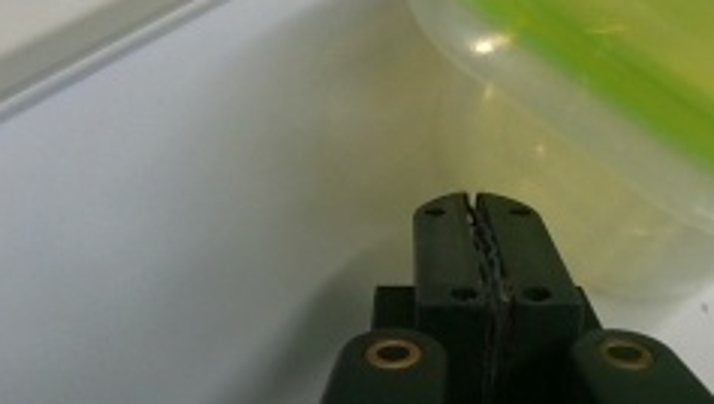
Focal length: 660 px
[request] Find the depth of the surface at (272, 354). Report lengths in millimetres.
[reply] Approx. 117 mm.
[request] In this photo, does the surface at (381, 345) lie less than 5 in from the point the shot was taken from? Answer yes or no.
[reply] Yes.
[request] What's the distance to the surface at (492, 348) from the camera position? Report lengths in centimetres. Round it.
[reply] Approx. 8 cm.
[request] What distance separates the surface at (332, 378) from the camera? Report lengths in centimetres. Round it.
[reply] Approx. 7 cm.
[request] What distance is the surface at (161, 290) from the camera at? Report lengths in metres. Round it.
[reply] Approx. 0.12 m.
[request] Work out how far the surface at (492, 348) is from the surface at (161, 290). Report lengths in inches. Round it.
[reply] Approx. 3 in.
